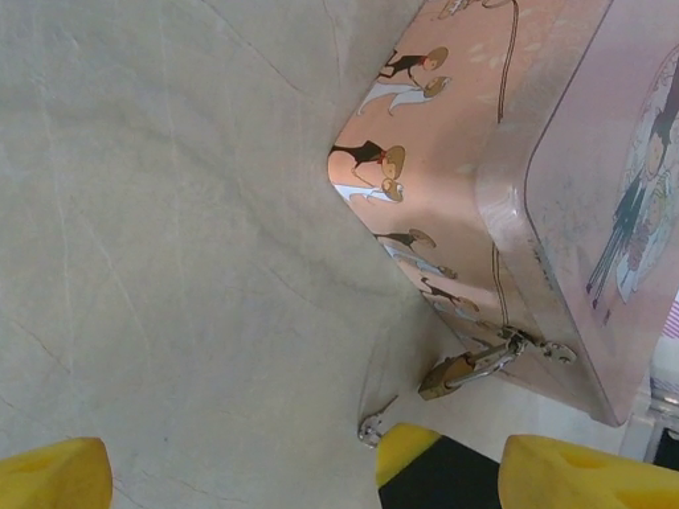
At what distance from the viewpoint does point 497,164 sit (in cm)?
16.7

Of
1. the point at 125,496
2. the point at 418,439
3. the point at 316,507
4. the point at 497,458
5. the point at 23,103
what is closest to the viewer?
the point at 23,103

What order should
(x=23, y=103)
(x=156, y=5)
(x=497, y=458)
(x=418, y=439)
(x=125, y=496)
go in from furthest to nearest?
(x=497, y=458) → (x=418, y=439) → (x=125, y=496) → (x=156, y=5) → (x=23, y=103)

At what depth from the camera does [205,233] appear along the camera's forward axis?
184 mm

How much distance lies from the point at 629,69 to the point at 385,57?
9.5cm

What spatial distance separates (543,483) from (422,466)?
0.459ft

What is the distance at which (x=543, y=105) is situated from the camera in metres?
0.169

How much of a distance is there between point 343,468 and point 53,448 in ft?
0.709

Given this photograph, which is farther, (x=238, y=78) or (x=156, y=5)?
(x=238, y=78)

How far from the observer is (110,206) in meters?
0.158

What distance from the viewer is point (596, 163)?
8.00 inches

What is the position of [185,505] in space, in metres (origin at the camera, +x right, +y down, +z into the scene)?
(-0.062, 0.102, 0.202)

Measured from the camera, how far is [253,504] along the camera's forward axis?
0.755 ft

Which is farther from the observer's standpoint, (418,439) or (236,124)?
(418,439)

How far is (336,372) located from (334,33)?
15.2cm

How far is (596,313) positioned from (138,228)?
202mm

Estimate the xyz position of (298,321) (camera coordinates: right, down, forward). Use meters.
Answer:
(-0.018, 0.030, 0.228)

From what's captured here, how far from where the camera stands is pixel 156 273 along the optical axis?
17.3cm

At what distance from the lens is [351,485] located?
11.13 inches

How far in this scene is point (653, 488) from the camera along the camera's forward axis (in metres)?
0.073

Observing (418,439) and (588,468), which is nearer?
(588,468)

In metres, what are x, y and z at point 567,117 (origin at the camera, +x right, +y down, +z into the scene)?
(0.074, -0.045, 0.175)

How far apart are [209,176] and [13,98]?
65 millimetres
